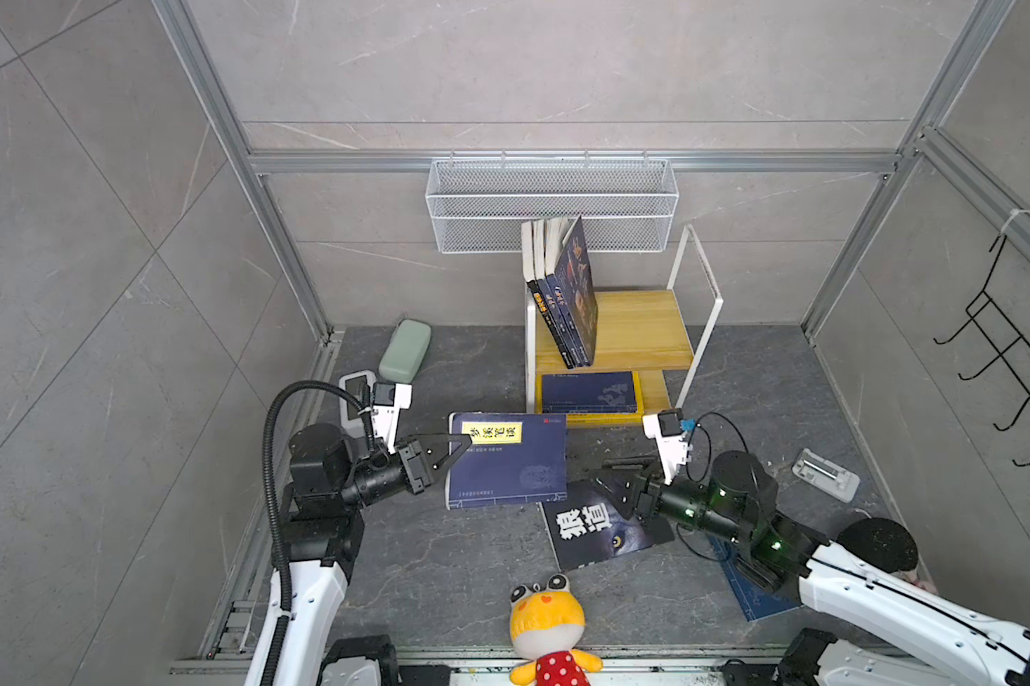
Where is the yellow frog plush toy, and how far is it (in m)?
(546, 621), 0.745 m
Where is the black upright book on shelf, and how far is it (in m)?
(527, 238), 0.791 m
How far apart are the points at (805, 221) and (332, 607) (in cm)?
106.7
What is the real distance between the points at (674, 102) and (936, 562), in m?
0.93
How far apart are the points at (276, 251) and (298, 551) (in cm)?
74.4
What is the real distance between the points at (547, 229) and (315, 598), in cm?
60.0
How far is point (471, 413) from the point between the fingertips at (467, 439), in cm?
3.7
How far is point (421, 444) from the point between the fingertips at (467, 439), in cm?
7.2
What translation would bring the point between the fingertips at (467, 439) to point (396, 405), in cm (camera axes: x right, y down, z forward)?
-8.3, -5.1, -5.3
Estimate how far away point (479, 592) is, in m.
0.84
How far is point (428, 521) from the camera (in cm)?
92.3
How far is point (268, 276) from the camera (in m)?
1.06
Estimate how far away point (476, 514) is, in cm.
93.6
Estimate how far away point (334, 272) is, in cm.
116.9
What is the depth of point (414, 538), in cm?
90.7
